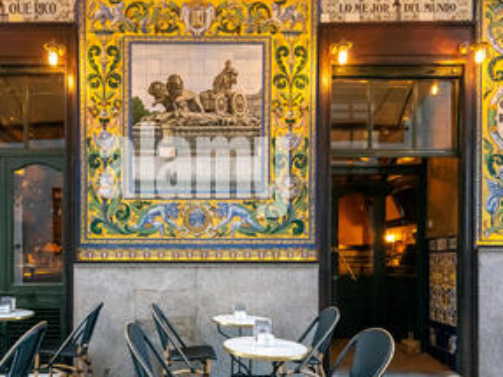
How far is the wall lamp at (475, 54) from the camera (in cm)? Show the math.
Endpoints: (459, 49), (488, 49)
Actual size: about 32.2 cm
Apparent size = 488 - 459 = 29 px
Focal length: about 470 px
Depth = focal length * actual size / apparent size = 470 * 32.2 / 29 = 521.9 cm
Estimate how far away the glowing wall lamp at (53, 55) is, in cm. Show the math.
Endpoints: (54, 43), (54, 67)
Actual size: about 27.4 cm
Apparent size = 67 - 43 = 24 px
Depth = focal length * actual size / apparent size = 470 * 27.4 / 24 = 536.6 cm
